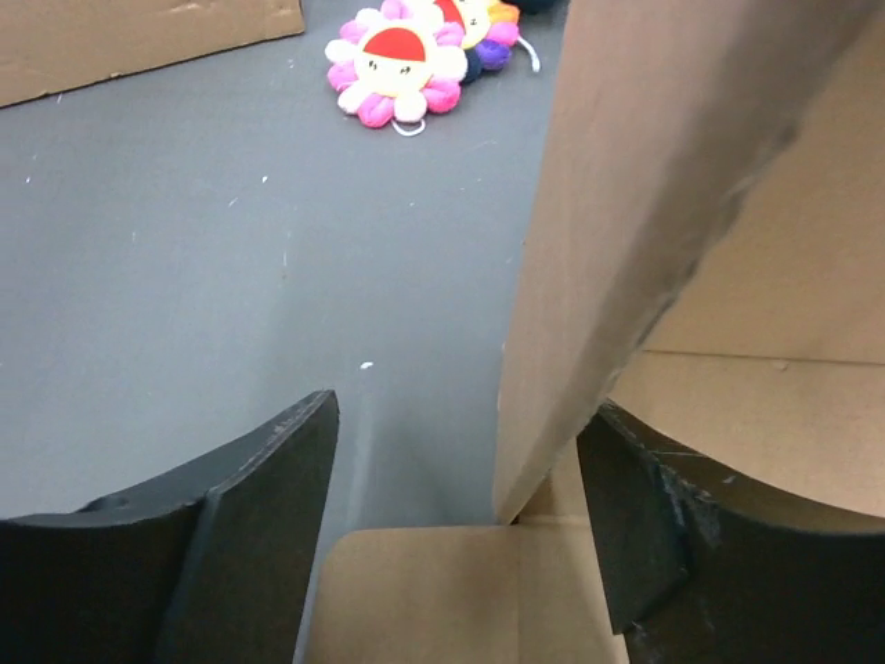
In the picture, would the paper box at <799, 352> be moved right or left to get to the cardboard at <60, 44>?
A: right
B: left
B: left
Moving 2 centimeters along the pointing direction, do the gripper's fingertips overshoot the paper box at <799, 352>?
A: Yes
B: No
B: No
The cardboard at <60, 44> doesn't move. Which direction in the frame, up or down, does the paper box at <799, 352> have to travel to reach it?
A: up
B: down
A: up
